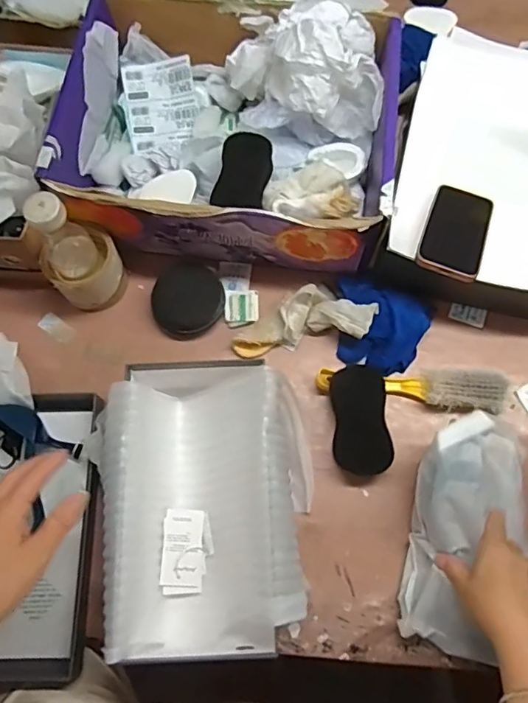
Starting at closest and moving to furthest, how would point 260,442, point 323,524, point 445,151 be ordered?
1. point 260,442
2. point 323,524
3. point 445,151

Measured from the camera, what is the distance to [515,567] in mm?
505

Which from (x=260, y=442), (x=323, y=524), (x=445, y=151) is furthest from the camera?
(x=445, y=151)

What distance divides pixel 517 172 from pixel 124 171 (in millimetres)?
513

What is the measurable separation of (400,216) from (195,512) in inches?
16.92

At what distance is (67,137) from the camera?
0.655m

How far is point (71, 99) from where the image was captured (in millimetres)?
659

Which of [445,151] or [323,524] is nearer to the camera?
[323,524]

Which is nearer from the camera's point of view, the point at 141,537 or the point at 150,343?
the point at 141,537

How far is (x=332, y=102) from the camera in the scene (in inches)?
26.47

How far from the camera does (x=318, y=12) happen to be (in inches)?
26.88

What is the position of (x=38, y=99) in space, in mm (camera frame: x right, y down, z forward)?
(-303, -339, 729)

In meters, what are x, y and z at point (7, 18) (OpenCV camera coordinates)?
(-0.361, -0.468, 0.760)

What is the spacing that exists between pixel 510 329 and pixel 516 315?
20mm

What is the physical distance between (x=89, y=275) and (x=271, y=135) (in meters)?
0.303

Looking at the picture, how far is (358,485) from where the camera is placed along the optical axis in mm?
648

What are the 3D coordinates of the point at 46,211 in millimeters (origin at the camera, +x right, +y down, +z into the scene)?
(-226, -145, 562)

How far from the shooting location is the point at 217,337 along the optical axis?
27.86 inches

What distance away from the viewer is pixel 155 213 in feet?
2.013

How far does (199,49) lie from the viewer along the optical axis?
0.784 m

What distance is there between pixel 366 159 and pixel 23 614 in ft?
2.227

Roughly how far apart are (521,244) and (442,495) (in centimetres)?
33.5

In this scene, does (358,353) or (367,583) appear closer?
(367,583)
